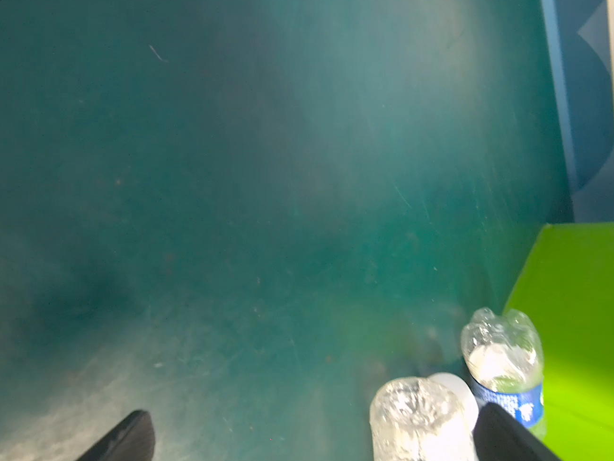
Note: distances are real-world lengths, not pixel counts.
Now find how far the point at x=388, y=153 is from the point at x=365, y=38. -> approximately 6.7 cm
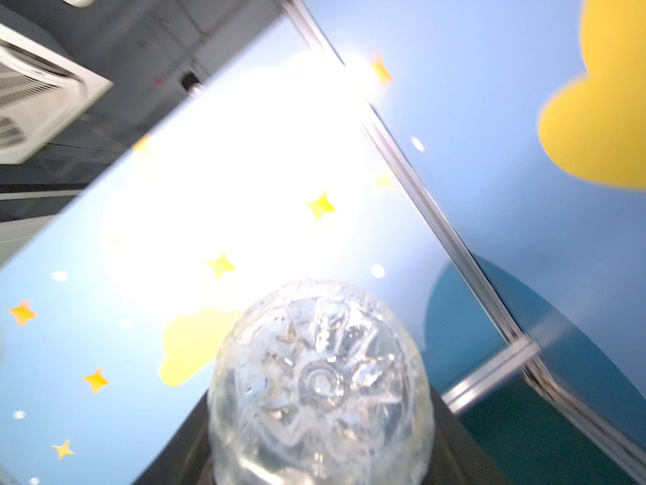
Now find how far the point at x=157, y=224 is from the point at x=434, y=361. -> approximately 69.7 cm
